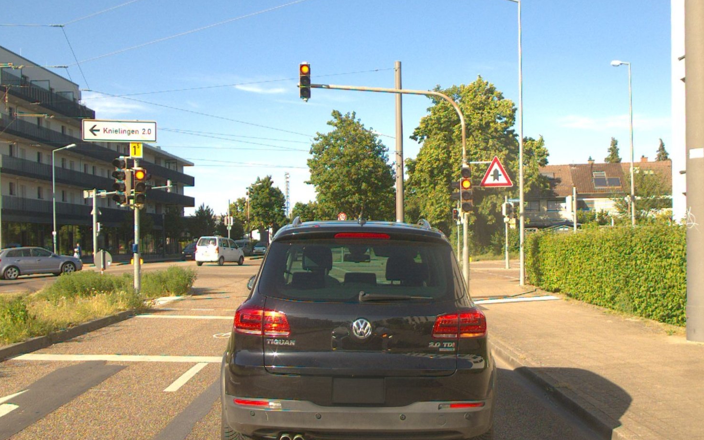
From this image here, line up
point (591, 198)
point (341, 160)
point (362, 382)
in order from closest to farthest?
point (362, 382) → point (341, 160) → point (591, 198)

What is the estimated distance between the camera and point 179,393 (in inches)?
312

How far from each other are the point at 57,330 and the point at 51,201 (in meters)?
63.0

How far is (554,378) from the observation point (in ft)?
27.1

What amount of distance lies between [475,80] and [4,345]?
43.8 m

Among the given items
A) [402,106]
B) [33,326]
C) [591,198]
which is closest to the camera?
[33,326]

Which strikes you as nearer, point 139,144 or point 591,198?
point 139,144

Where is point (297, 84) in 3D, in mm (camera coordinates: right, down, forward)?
(-1337, -3202, 19300)

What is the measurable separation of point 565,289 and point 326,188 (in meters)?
49.5

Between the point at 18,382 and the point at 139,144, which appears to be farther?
the point at 139,144

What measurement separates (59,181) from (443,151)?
36.1m

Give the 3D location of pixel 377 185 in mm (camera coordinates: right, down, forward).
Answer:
(2295, -2999, 70857)

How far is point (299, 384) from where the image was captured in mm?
4610

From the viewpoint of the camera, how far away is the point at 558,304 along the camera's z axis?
1729cm

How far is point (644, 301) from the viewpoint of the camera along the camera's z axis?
13.7m

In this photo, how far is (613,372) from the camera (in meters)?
8.45

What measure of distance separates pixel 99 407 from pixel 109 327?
6.69 meters

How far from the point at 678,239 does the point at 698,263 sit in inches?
64.3

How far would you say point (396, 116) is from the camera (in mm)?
51931

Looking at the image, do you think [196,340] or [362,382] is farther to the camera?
[196,340]

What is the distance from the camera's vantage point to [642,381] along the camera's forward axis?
25.7ft

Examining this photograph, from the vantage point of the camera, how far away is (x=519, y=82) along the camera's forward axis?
23578 mm

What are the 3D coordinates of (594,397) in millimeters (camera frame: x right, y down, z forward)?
(2278, 1586, 7202)
